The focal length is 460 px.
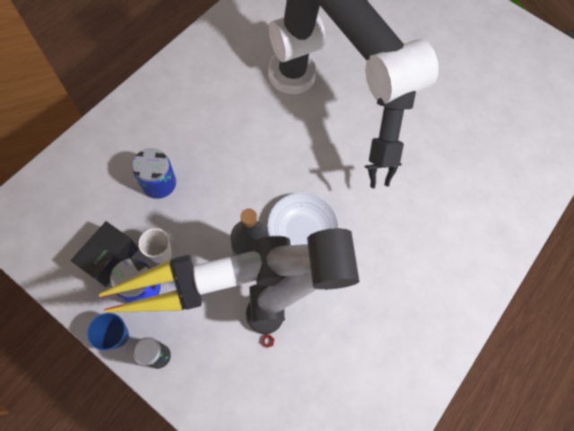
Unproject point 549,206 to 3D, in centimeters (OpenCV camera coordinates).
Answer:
(69.3, -2.3, 122.7)

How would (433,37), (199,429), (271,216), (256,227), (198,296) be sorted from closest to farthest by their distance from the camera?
(198,296) < (256,227) < (199,429) < (271,216) < (433,37)

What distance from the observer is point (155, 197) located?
1.141 meters

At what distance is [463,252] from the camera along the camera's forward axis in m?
1.163

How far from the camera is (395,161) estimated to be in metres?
1.023

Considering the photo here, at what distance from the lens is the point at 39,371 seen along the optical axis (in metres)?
1.717

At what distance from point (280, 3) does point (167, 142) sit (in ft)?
1.890

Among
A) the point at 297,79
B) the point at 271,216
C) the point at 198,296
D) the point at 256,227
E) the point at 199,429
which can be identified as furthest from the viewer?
the point at 297,79

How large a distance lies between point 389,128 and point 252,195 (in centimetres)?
38.4

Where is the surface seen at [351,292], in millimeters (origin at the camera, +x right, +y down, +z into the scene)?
(153, 183, 1106)

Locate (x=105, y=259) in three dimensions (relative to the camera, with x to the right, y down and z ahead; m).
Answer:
(-0.395, 0.095, 1.011)

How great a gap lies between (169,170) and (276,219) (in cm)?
27.9

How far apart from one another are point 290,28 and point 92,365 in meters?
1.395

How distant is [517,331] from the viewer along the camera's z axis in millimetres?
1896

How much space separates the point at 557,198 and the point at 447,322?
18.63 inches

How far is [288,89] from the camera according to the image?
127.4 cm

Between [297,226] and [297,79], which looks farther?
[297,79]

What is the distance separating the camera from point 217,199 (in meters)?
1.168

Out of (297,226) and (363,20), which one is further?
(297,226)

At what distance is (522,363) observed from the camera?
185.2 cm

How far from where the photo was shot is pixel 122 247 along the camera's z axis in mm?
1023

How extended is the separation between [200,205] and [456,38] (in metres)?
0.928

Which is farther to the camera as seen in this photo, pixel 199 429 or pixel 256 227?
pixel 199 429
